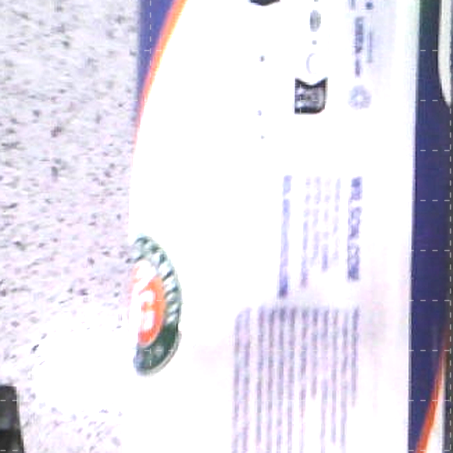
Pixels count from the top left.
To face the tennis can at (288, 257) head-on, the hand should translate 6 mm right and 30 mm up.
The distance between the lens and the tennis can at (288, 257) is 109 mm.
